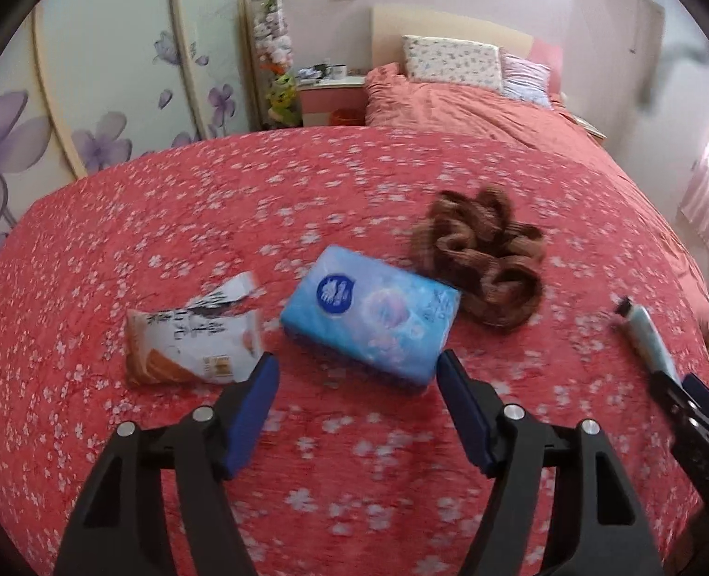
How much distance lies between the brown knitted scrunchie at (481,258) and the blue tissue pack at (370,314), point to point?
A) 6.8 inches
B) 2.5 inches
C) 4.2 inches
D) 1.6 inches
B) 2.5 inches
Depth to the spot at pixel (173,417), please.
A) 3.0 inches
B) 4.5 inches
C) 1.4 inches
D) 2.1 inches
B) 4.5 inches
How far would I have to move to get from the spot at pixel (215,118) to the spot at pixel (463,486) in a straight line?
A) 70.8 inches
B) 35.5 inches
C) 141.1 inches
A) 70.8 inches
